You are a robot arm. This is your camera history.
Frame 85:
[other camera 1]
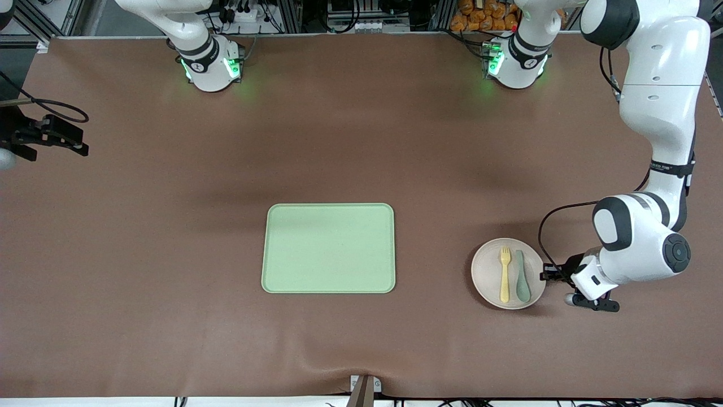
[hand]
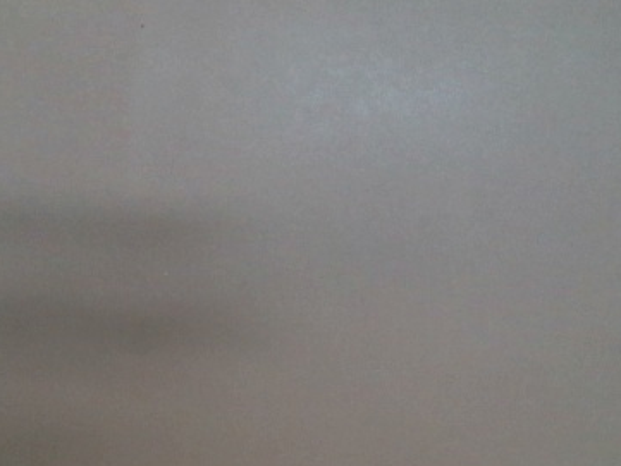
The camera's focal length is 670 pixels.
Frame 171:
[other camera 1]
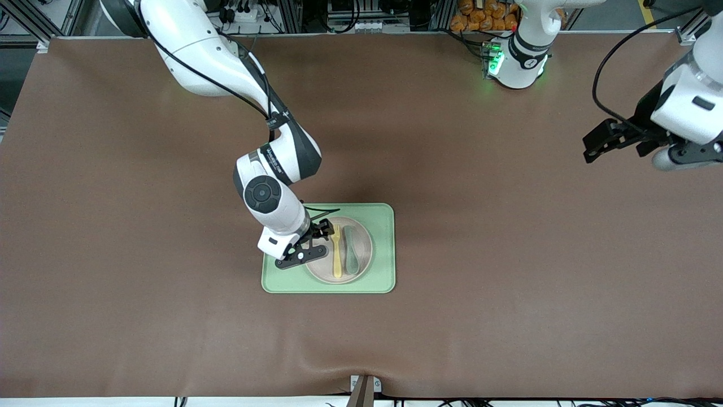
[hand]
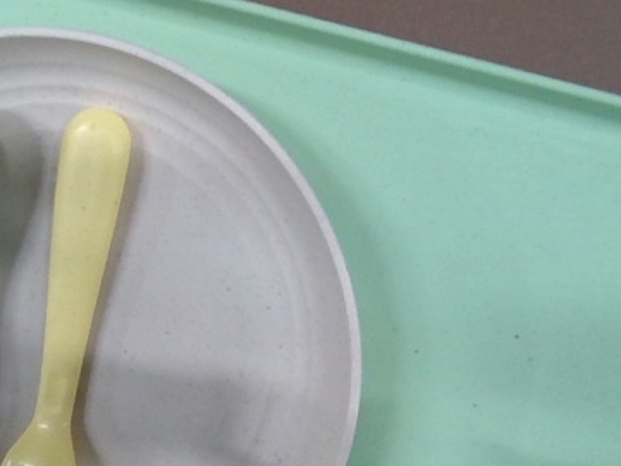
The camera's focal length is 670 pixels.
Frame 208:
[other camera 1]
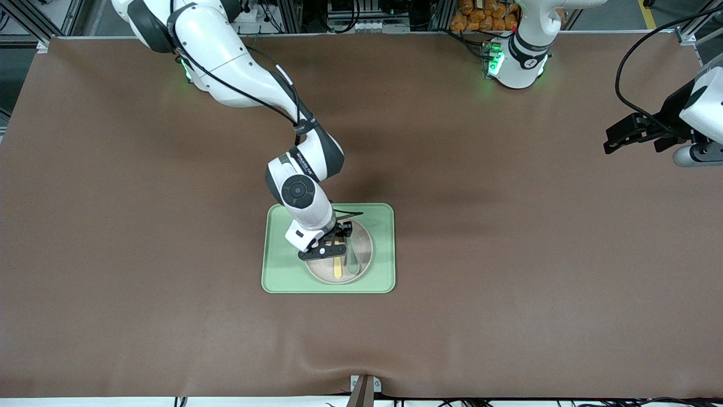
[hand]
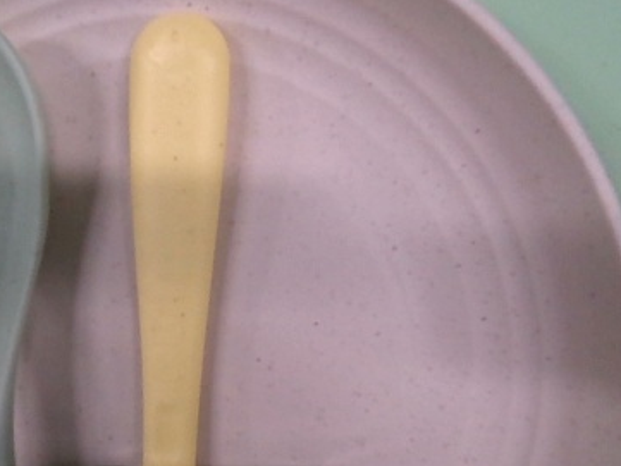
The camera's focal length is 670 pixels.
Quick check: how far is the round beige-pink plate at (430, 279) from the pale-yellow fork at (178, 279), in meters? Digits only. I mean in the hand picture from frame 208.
0.056

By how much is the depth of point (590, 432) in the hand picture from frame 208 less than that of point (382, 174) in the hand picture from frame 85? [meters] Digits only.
0.459

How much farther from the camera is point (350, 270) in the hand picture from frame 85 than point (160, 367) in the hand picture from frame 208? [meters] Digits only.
0.466

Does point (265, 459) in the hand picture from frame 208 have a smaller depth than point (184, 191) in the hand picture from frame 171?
Yes.

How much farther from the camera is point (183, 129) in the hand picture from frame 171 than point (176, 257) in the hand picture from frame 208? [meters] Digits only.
0.066

